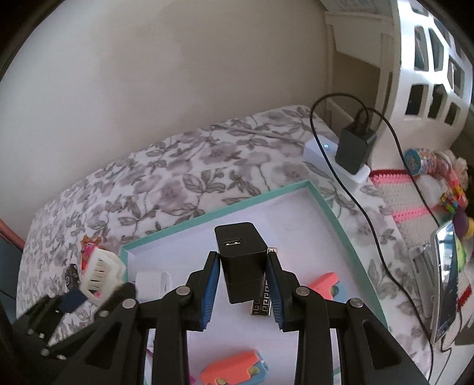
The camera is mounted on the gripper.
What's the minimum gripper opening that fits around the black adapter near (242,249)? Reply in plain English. The true width of the black adapter near (242,249) is 2.9 centimeters.
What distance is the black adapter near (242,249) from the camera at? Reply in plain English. From where the picture was taken, the black adapter near (242,249) is about 11.5 centimeters away.
